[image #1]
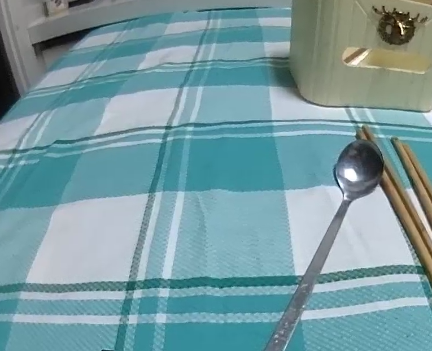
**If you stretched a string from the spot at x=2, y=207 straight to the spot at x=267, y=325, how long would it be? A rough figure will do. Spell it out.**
Two hundred forty-six millimetres.

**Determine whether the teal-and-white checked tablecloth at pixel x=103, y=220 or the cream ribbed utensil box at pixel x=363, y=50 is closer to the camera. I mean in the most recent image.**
The teal-and-white checked tablecloth.

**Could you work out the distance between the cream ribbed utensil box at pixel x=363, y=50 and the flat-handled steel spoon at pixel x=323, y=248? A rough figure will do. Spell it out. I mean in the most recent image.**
Two hundred eleven millimetres.

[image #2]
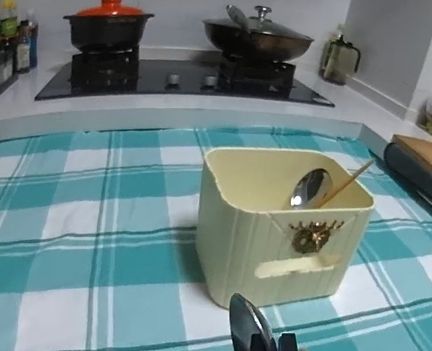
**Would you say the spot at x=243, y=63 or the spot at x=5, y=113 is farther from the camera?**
The spot at x=243, y=63.

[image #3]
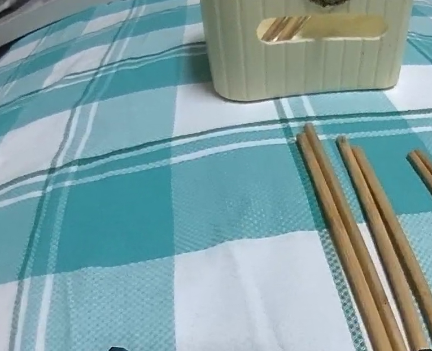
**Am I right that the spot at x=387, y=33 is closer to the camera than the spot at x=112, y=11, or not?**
Yes.

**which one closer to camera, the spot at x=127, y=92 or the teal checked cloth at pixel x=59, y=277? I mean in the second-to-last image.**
The teal checked cloth at pixel x=59, y=277.

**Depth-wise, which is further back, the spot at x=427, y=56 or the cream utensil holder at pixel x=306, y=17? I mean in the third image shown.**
The spot at x=427, y=56.

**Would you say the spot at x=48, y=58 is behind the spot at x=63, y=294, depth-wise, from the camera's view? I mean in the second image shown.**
Yes.

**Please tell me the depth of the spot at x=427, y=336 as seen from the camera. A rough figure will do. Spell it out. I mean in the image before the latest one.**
Three hundred nineteen millimetres.

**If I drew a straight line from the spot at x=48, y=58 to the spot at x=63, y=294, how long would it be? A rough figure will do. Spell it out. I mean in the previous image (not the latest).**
One thousand thirty-three millimetres.

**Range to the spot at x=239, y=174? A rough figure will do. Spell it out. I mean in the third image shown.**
Two hundred eight millimetres.

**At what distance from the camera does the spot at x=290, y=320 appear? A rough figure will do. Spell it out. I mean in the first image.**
One hundred sixty-four millimetres.

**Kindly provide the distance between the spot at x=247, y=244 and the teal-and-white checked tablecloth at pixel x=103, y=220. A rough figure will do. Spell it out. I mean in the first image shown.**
One hundred four millimetres.

